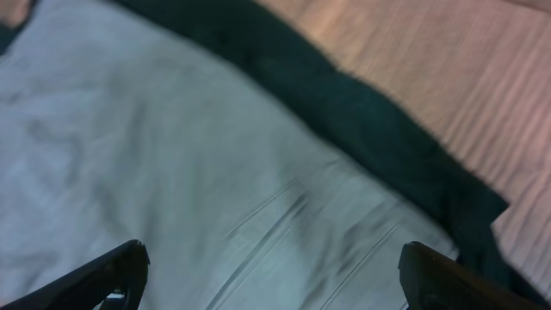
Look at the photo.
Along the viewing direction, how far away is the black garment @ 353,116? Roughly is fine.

Around 0.23 m

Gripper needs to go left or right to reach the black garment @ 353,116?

Right

